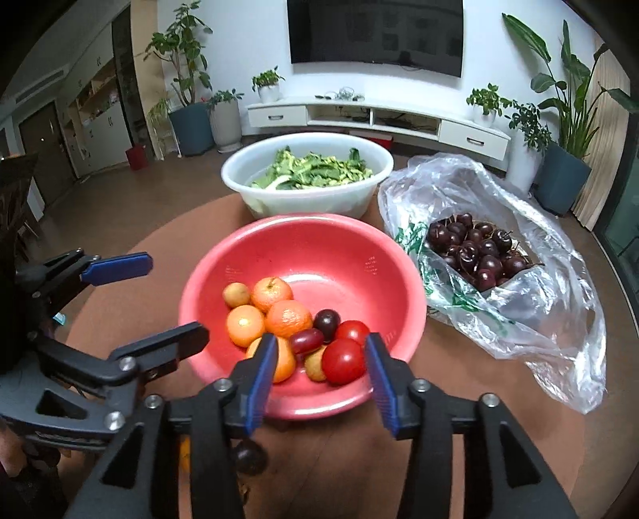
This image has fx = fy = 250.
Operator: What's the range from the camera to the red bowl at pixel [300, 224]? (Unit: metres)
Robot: 0.247m
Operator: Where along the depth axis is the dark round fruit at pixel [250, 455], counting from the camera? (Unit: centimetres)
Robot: 13.1cm
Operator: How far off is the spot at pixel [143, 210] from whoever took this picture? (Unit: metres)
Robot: 1.404m
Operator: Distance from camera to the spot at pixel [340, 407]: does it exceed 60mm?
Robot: Yes
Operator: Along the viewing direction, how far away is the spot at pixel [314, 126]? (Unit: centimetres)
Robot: 172.3cm
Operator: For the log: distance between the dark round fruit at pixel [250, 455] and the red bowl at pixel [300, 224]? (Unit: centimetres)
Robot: 21.4cm
